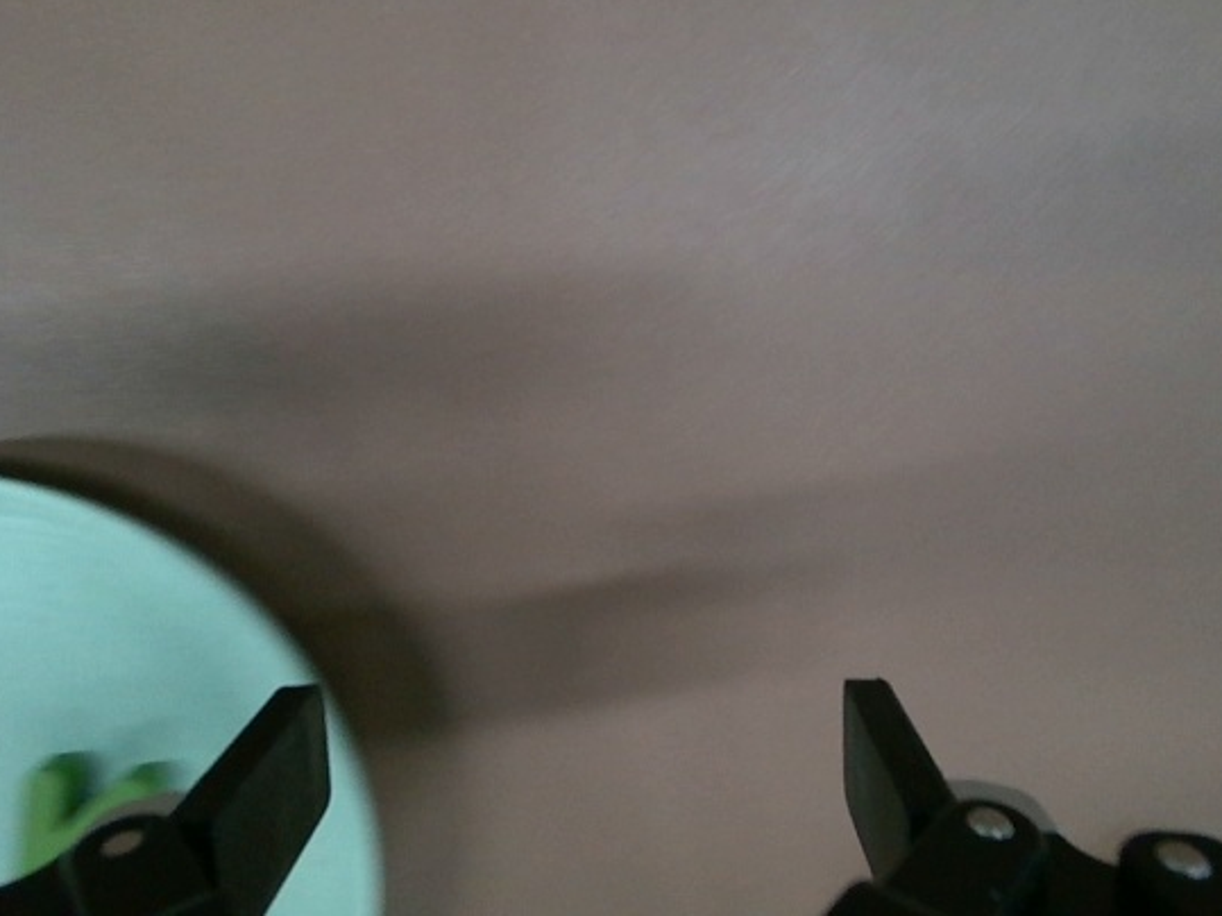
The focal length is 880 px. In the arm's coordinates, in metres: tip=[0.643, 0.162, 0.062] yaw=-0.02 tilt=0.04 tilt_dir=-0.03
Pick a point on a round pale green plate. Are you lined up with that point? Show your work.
Round pale green plate: at (73, 631)
Spot straight below the gripper: (590, 573)
Offset right in the image ≈ -0.131 m
Offset up in the image ≈ -0.010 m
Image right, in the arm's axes = (cos(yaw), sin(yaw)) = (cos(-0.02), sin(-0.02)) = (1.000, -0.020)
Image up, in the arm's axes = (-sin(yaw), cos(yaw)) = (0.020, 1.000)
Move = offset right × image right + offset up × image up = -0.131 × (1.000, -0.020) + (-0.010) × (0.020, 1.000) = (-0.131, -0.007) m
New position = tip + move = (0.643, 0.162) + (-0.131, -0.007) = (0.512, 0.155) m
Distance to move = √((-0.131)² + (-0.007)²) = 0.131 m
Lined up (within 0.02 m)? 0.131 ≥ 0.02, so no
